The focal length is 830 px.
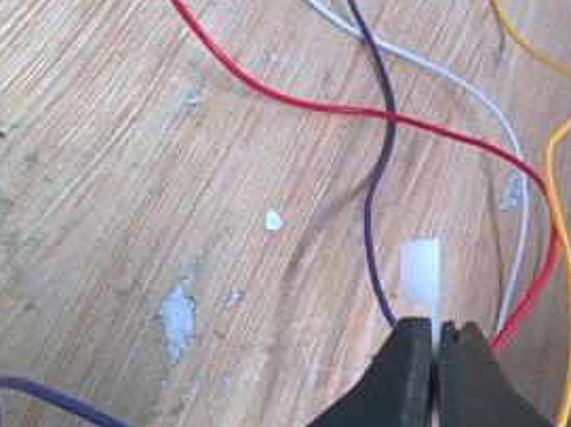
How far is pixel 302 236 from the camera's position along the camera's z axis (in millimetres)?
209

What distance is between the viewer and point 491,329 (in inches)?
9.05

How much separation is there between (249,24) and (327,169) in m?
0.04

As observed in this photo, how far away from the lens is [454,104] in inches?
9.78

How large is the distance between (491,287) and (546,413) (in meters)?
0.04

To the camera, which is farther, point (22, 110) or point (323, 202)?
point (323, 202)

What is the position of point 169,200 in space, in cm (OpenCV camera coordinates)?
(-2.6, -0.3, 19.6)

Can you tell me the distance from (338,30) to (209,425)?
0.378 feet

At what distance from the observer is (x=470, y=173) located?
243 millimetres

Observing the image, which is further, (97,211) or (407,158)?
(407,158)

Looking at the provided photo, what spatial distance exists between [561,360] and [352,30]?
0.12 metres

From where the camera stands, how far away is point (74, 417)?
0.565ft

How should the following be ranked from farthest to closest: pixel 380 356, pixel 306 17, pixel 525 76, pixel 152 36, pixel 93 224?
pixel 525 76
pixel 306 17
pixel 152 36
pixel 93 224
pixel 380 356

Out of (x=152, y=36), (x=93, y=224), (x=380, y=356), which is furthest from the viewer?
(x=152, y=36)

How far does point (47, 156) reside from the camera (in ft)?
0.61

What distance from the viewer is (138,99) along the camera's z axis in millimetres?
200

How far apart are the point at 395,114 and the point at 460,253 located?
0.04 meters

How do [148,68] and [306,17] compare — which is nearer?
[148,68]

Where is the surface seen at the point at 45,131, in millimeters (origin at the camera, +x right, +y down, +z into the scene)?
(-50, -17, 188)

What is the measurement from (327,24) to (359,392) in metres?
0.15

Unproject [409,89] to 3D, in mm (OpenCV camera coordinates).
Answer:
(37, -37, 242)

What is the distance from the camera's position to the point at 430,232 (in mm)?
229

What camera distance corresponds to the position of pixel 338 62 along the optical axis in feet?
0.76
